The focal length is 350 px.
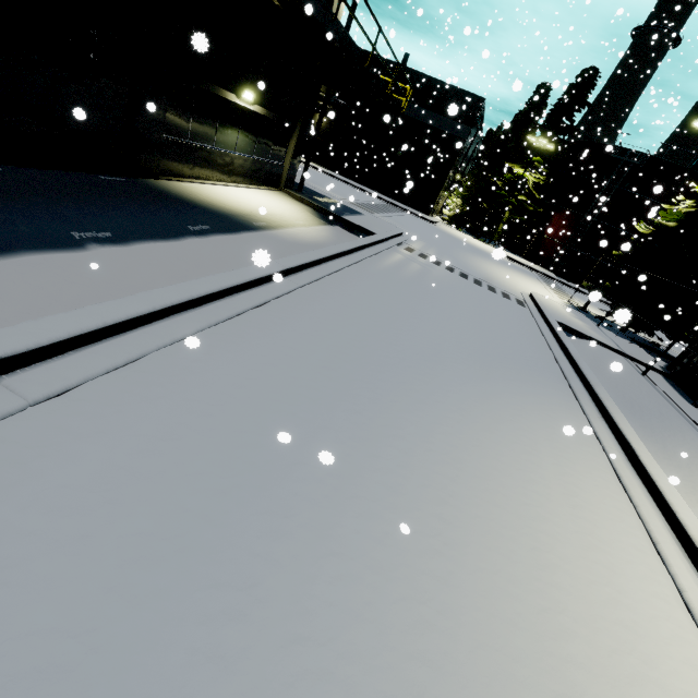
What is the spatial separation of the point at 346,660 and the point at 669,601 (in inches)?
154

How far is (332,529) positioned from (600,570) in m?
3.09

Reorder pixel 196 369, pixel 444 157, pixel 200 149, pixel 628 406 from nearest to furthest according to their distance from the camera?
pixel 196 369
pixel 628 406
pixel 200 149
pixel 444 157

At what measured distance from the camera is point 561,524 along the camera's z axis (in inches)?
165

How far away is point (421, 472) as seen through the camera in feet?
13.2

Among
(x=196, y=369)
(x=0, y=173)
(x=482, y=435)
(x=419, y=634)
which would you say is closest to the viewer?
(x=419, y=634)

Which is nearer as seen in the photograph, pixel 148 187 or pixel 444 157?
pixel 148 187

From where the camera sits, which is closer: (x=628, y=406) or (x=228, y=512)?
(x=228, y=512)

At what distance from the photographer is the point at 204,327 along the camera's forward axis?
4.71 meters

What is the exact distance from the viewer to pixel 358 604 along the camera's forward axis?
258cm

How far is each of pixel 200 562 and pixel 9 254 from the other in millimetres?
4942

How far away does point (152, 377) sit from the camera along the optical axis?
3.68 m

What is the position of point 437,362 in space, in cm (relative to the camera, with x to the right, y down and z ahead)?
(173, 27, 681)

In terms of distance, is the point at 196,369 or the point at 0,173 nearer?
the point at 196,369

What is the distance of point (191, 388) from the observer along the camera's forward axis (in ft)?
12.4

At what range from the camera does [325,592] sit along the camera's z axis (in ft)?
8.39

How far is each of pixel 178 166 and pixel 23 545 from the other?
11.1 m

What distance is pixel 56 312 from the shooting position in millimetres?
4258

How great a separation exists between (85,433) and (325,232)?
39.0 feet

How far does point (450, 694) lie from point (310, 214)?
1473cm

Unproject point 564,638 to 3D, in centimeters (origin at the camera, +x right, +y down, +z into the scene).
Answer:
(184, 247, 298)

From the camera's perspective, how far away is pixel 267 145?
1401 centimetres

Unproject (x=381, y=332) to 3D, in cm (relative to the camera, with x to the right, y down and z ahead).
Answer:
(65, -34, 702)
